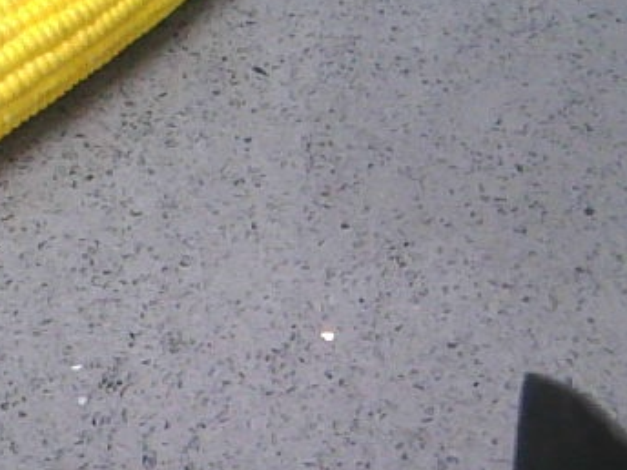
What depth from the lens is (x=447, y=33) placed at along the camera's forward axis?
35.3 cm

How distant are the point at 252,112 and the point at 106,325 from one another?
98 millimetres

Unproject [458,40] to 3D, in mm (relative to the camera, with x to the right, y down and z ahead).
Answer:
(55, -74, 351)

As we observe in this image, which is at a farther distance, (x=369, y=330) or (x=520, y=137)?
(x=520, y=137)

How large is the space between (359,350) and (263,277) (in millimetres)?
38

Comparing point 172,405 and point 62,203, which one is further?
point 62,203

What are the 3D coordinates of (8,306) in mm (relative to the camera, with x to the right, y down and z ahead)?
(-95, 22, 272)

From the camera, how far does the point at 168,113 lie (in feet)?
1.046

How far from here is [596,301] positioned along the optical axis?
29.4 centimetres

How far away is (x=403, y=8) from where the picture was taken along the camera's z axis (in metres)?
0.359

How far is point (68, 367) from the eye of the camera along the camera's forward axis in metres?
0.263

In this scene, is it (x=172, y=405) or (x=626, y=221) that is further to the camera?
(x=626, y=221)

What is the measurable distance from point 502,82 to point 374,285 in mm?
103

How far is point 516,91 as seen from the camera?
1.115ft

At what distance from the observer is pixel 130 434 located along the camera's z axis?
254 millimetres

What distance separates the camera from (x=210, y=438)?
256mm

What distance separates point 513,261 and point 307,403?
0.085 meters

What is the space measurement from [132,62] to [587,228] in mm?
171

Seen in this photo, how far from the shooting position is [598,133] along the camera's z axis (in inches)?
13.06

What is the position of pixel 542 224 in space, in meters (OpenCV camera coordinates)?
(0.076, -0.003, 0.308)

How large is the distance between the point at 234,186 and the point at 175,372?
7.1 centimetres

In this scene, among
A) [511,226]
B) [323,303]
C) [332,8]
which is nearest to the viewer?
[323,303]

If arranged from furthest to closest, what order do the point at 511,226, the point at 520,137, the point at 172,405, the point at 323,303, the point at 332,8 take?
the point at 332,8 → the point at 520,137 → the point at 511,226 → the point at 323,303 → the point at 172,405
